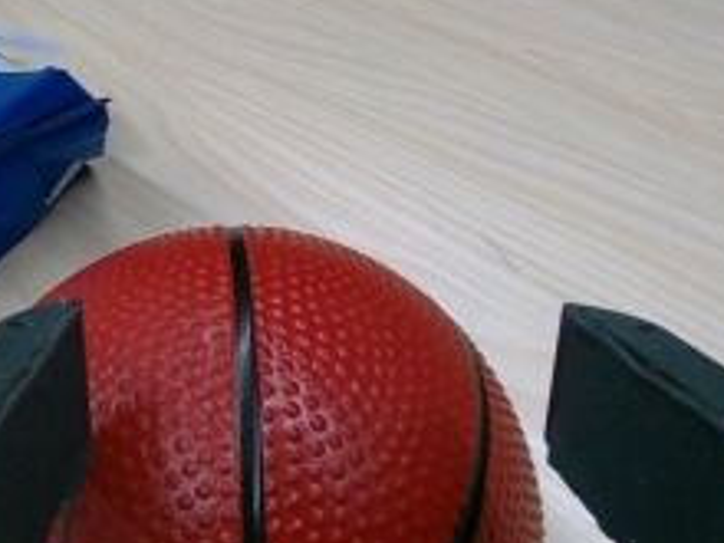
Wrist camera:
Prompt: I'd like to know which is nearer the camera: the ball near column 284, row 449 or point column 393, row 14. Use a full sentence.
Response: Measured from the camera, the closer of the ball near column 284, row 449 and point column 393, row 14 is the ball near column 284, row 449.

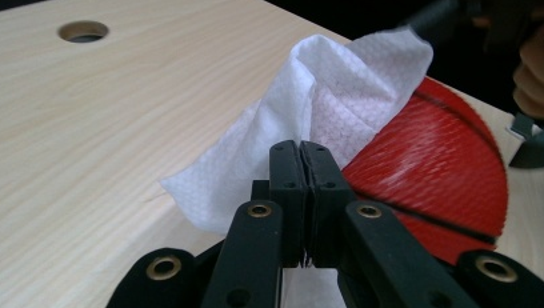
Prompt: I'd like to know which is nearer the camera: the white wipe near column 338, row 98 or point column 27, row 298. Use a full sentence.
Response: Measured from the camera, the closer of the white wipe near column 338, row 98 and point column 27, row 298 is the white wipe near column 338, row 98.

